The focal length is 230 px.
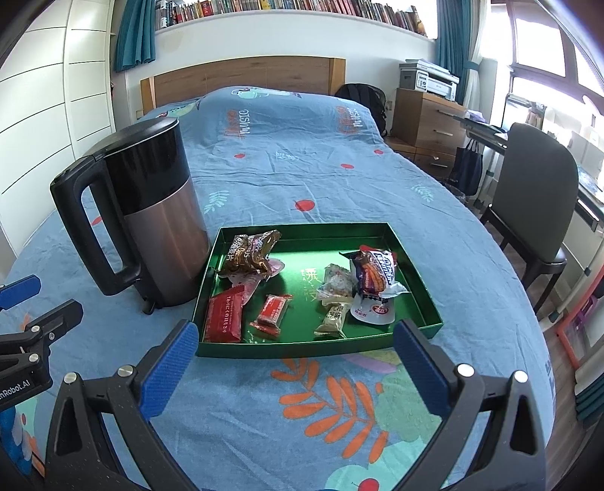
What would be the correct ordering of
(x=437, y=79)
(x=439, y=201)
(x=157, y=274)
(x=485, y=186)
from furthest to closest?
1. (x=485, y=186)
2. (x=437, y=79)
3. (x=439, y=201)
4. (x=157, y=274)

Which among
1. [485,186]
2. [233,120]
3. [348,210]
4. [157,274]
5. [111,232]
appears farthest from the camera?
[485,186]

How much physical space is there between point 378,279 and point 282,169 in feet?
1.664

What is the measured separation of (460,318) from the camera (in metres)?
0.261

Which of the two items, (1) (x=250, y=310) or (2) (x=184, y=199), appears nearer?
(2) (x=184, y=199)

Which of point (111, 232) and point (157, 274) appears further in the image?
point (157, 274)

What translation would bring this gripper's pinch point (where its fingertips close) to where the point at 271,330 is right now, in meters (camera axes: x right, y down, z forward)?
(-0.029, 0.055, 0.133)

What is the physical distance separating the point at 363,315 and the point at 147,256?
284 mm

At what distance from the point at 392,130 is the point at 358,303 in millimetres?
1887

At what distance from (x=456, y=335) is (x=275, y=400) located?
0.800 feet

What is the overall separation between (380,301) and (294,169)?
0.507 metres

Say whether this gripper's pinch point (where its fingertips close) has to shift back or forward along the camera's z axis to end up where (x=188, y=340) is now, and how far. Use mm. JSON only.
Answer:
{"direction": "back", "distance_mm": 30}

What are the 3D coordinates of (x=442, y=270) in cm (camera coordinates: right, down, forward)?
(24.8, 3.0, 33.5)

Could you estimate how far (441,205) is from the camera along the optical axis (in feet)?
1.681

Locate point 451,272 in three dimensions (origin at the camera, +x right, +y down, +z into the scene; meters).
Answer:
(0.267, 0.032, 0.333)

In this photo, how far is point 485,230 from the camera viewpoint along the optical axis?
1.434ft

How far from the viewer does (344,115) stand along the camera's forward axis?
3.280 feet

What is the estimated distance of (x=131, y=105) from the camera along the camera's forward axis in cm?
131.3

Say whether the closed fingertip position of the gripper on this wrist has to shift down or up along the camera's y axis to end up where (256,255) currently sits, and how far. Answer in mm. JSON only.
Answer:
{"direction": "up", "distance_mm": 33}

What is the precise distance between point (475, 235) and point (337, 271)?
0.378m

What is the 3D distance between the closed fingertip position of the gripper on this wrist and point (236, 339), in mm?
145

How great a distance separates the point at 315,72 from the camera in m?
1.316

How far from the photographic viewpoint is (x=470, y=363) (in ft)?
0.676

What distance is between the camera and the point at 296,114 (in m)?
0.983

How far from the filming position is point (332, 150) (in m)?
0.844

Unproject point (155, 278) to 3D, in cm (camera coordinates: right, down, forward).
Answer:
(-18.5, 3.4, 26.7)
